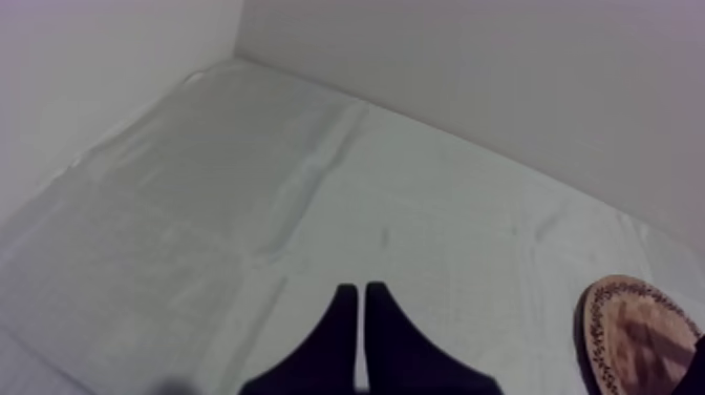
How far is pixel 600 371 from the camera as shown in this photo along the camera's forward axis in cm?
30.6

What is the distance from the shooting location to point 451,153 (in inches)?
21.97

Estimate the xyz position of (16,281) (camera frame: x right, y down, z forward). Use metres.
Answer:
(-0.298, 0.071, 0.262)

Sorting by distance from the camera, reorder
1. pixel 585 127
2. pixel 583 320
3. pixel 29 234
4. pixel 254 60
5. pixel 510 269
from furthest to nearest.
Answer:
pixel 254 60, pixel 585 127, pixel 510 269, pixel 583 320, pixel 29 234

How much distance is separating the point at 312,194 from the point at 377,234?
0.268 ft

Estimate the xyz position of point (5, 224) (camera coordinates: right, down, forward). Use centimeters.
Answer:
(-35.1, 2.4, 29.9)

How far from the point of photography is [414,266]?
382 millimetres

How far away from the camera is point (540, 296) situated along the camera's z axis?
38.6 centimetres

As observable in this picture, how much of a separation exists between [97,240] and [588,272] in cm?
54.3

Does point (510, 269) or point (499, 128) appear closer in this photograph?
point (510, 269)

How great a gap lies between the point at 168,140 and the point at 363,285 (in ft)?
0.943

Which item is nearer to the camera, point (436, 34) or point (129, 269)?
point (129, 269)

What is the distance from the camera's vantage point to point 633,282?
16.65 inches

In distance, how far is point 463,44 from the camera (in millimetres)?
534

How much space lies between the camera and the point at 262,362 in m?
0.274

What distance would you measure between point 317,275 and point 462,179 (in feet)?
0.850

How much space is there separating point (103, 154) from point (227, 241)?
0.653ft

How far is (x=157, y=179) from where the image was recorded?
39.6cm

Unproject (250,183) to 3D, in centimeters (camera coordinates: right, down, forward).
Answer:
(-10.8, -1.9, 42.2)

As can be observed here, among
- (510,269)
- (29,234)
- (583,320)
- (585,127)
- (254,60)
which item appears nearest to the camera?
(29,234)

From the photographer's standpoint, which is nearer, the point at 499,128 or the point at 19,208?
the point at 19,208

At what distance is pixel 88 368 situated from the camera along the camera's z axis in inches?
9.16

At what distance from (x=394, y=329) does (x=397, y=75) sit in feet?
1.804
